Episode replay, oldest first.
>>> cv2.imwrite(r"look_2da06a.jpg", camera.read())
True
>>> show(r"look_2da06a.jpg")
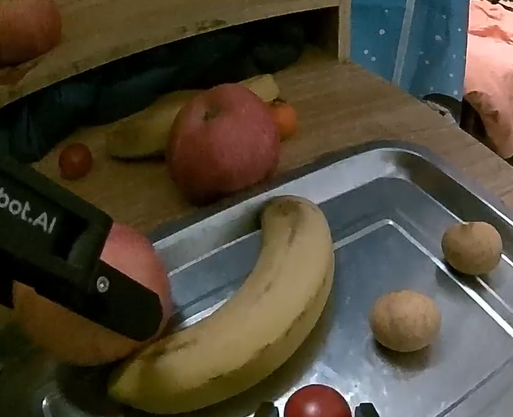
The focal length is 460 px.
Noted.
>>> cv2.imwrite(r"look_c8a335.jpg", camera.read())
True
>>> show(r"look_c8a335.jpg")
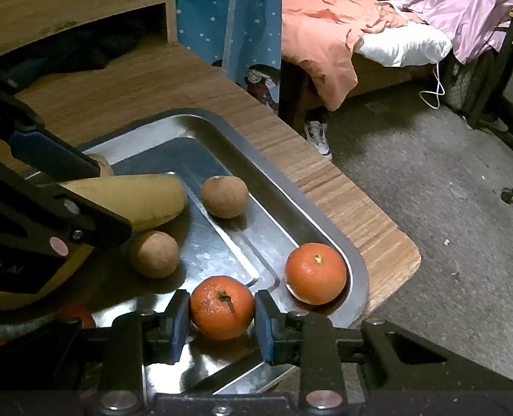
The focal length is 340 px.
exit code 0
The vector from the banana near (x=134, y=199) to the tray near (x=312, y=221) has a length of 4.0 inches.
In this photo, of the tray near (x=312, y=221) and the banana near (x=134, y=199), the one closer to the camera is the banana.
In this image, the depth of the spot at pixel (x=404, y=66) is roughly 57.1 inches.
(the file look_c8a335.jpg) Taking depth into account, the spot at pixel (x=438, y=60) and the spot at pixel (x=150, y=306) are 71.9 inches apart.
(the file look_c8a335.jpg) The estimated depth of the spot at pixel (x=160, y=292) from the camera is 7.2 inches.
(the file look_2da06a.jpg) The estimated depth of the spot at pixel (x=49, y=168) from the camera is 13.1 inches.
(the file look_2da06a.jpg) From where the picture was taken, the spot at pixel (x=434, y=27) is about 19.3 inches away.
